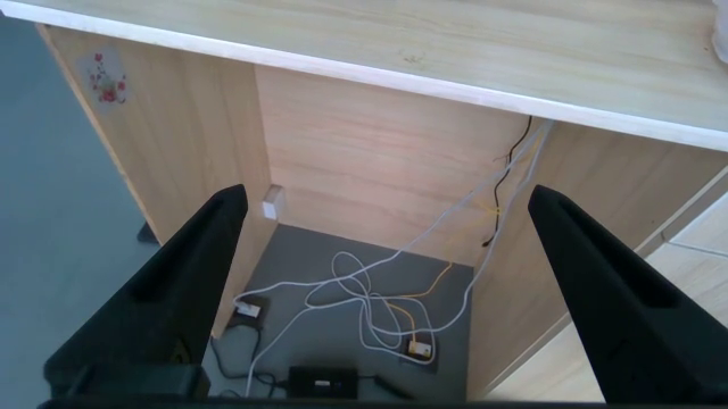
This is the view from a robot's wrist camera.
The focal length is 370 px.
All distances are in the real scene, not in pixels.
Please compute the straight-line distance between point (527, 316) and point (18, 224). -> 66.5 in
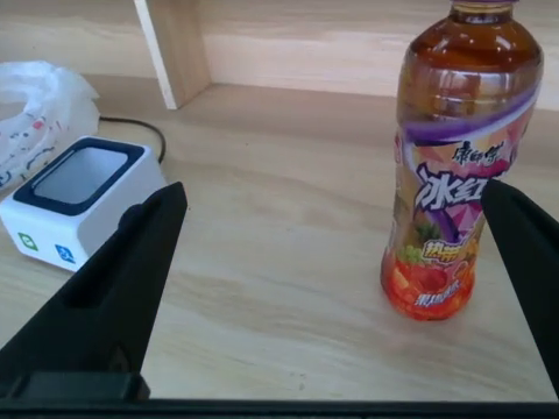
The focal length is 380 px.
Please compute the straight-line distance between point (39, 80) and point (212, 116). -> 9.5 in
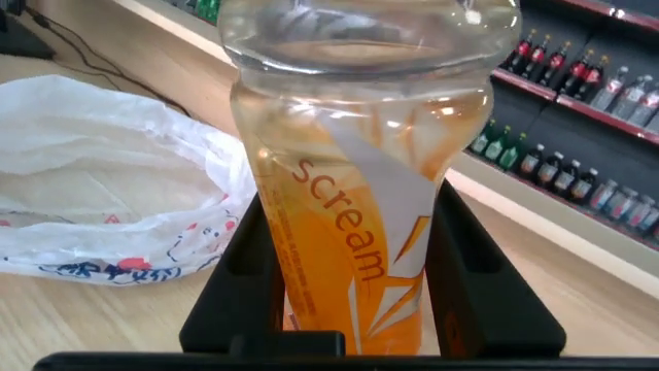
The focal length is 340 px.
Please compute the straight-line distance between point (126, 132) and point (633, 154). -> 79.3 in
